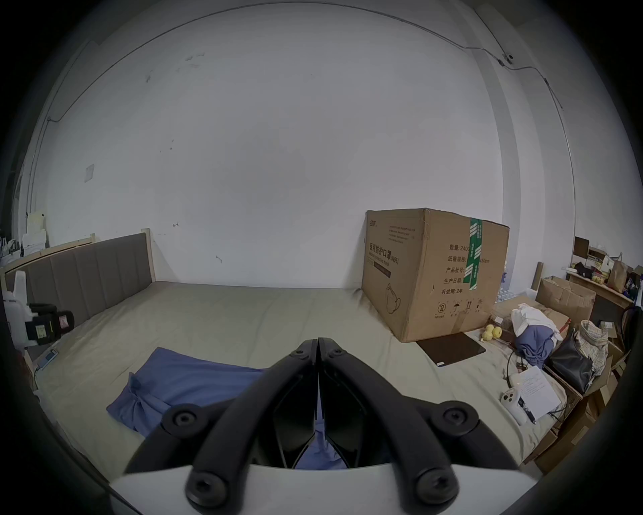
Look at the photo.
So how far away from us is pixel (346,198) in this picture? Answer: 111.1 centimeters
What is the depth value of pixel (303,136)? Answer: 100.1 centimeters
camera to pixel (263,126) distance pls Answer: 95.9 centimeters
Compute the depth of pixel (173,163) in camera coordinates. Answer: 92.6 centimeters
Is pixel (215,263) in excess of 200 centimeters from the lens? (Y/N) Answer: N
Not the pixel distance, the real one: how far is pixel (283,102) from pixel (173,163)? Answer: 83.8 centimeters
